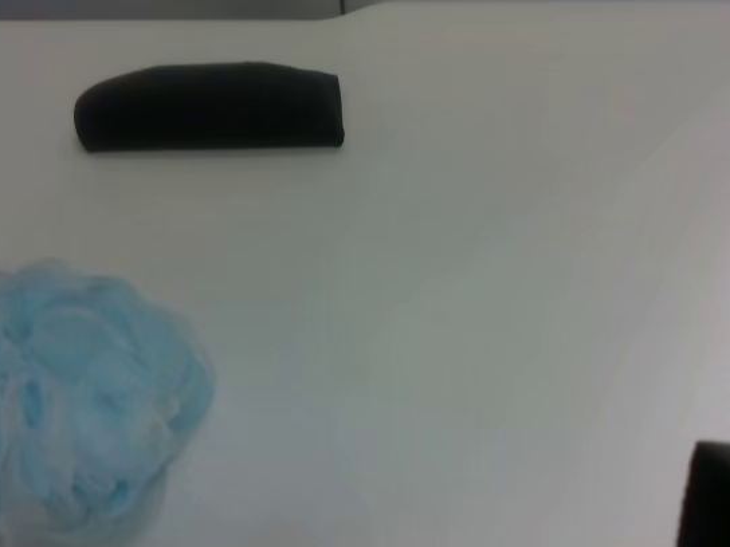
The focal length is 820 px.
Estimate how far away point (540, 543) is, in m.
0.381
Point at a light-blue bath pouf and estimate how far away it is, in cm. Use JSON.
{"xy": [62, 404], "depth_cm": 32.1}
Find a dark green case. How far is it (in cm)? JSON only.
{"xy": [210, 109], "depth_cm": 52.0}
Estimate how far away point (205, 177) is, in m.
0.527
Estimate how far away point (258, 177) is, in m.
0.524
